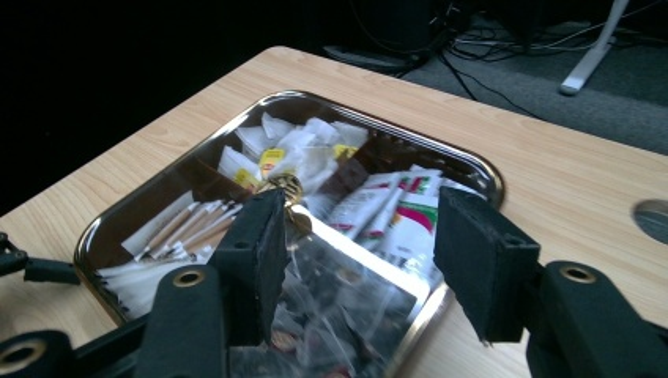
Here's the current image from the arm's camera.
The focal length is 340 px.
Quick one: depth of the surface at x=492, y=265? Reply in plain English.
Around 7.1 centimeters.

camera to the surface at x=352, y=233 distance pls
Reply in plain English.
Estimated at 24.8 centimeters.

Quick check: how far is the surface at x=550, y=163 from the surface at x=594, y=49? Reply in plain English.
~168.9 centimeters

